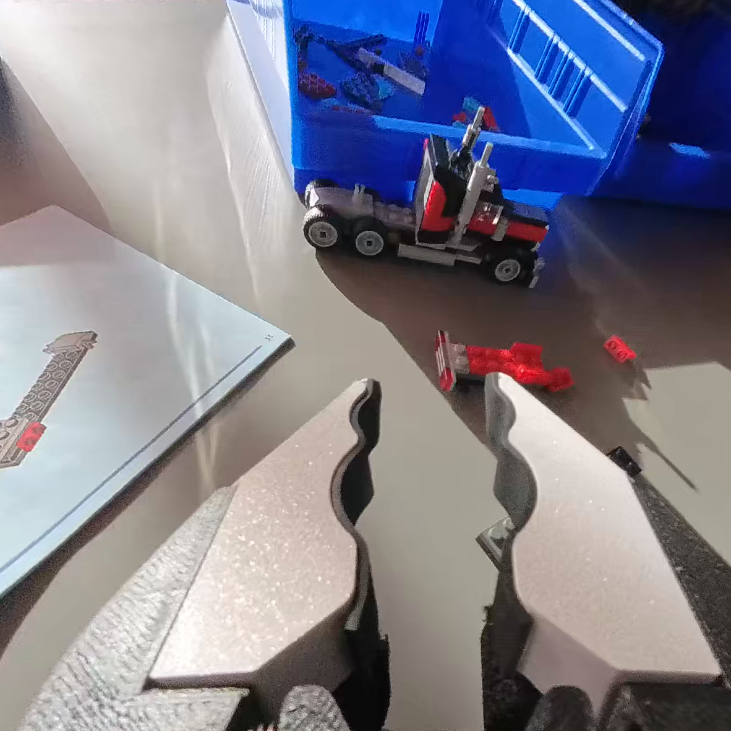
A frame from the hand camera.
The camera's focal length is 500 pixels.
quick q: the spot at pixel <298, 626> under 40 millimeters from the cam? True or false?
false

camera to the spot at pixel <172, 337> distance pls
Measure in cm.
That's 22.5 centimeters.

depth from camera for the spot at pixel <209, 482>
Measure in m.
About 0.182 meters.

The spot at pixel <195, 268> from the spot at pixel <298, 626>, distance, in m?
Estimated: 0.217 meters.

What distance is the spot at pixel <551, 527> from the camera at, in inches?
Its depth is about 3.1 inches.

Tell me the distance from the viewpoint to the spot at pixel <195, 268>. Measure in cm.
I'd estimate 25.8 centimeters.

